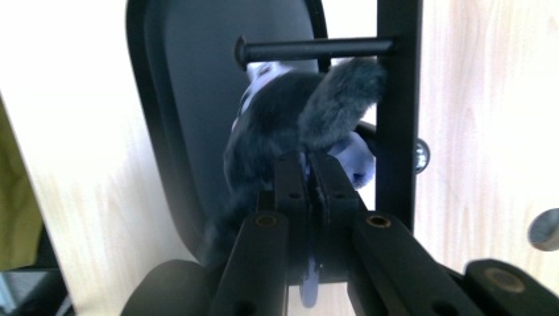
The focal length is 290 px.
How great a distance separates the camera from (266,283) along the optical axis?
51 mm

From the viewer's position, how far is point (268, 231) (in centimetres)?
6.6

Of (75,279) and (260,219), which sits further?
(75,279)

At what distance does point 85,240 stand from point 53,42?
189mm

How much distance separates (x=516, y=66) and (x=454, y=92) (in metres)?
0.06

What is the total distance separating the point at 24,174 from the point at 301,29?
0.34 meters

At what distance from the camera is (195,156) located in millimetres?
269

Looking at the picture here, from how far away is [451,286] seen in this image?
5.0 cm

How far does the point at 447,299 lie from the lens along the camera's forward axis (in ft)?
0.15

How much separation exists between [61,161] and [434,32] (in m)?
0.36

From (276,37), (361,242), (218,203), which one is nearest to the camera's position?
(361,242)

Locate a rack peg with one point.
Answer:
(310, 48)

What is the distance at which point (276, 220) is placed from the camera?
0.229 ft

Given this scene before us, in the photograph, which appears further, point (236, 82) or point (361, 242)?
point (236, 82)

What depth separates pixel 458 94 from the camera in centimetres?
26.0

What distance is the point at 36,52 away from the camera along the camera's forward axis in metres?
0.24

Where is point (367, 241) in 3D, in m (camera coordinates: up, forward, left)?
(-0.019, 0.063, -0.020)

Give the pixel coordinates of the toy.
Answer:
(277, 132)

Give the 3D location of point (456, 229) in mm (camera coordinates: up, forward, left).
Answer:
(-75, 294, -184)
